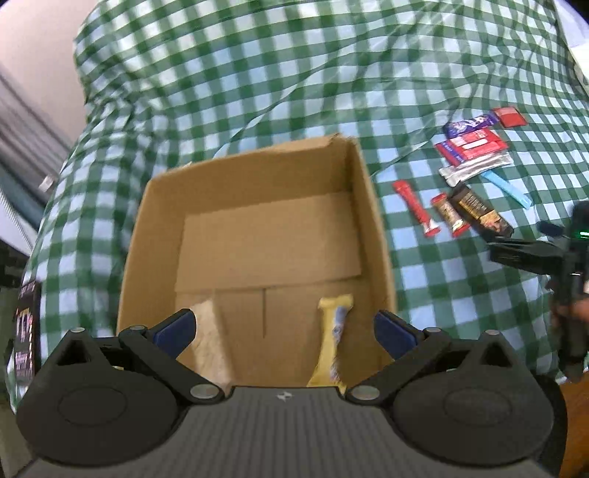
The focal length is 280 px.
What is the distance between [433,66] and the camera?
377mm

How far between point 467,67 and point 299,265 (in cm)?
50.3

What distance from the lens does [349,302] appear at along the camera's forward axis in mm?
299

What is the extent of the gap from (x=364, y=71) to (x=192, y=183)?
13.48 inches

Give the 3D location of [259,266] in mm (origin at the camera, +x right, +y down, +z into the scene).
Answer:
(-36, 27, 360)

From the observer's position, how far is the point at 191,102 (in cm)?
49.2

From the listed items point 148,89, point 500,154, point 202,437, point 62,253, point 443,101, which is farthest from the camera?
point 148,89

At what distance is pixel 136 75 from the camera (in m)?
0.43

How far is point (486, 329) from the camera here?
265 mm

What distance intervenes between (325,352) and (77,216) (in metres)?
0.41

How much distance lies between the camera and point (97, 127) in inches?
16.89

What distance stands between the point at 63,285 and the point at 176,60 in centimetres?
45.6

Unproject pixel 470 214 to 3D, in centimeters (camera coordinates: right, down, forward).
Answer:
(26.0, -4.4, 32.3)

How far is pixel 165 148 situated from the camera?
50.7 centimetres

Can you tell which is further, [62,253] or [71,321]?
[62,253]

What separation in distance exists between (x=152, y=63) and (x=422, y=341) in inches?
24.21

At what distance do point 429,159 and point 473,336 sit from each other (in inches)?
11.20

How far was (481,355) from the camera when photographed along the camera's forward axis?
6.5cm

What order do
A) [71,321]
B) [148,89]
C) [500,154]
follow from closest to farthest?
1. [71,321]
2. [500,154]
3. [148,89]

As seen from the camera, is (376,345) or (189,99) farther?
(189,99)

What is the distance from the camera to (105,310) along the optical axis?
320 millimetres

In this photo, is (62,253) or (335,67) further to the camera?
(335,67)

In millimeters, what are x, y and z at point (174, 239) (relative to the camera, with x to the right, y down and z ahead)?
(-168, -8, 388)
